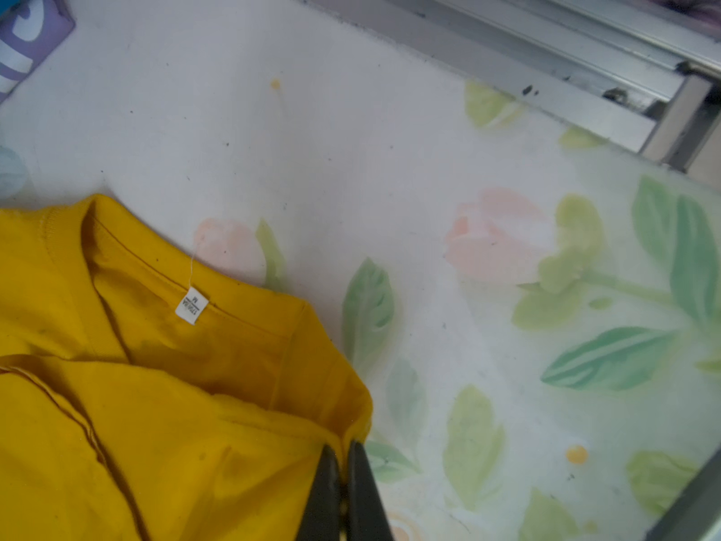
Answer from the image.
[INFO] pixel (473, 127) camera depth: 137 mm
[INFO] pixel (204, 457) range from camera: 146 mm
[INFO] pixel (231, 406) depth value: 140 mm
[INFO] camera-to-pixel (207, 41) distance: 155 mm
[INFO] pixel (494, 351) depth value: 139 mm
[INFO] pixel (507, 317) distance from lens: 138 mm
